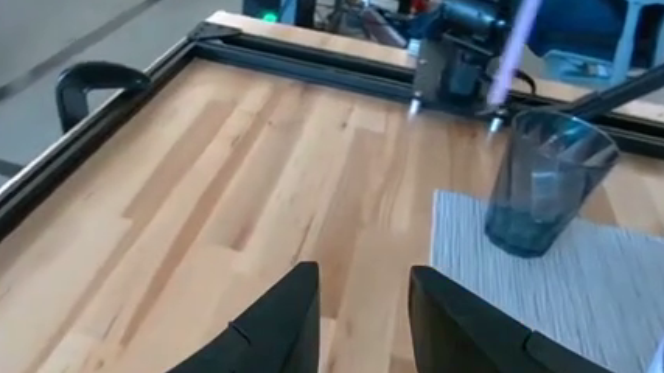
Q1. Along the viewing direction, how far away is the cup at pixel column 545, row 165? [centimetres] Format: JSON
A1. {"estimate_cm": 40.7}

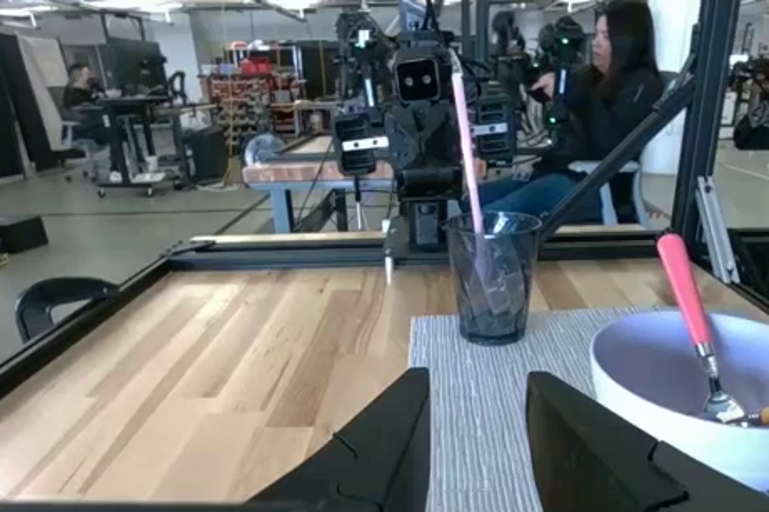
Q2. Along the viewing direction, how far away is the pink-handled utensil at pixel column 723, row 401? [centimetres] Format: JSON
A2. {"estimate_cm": 34.9}

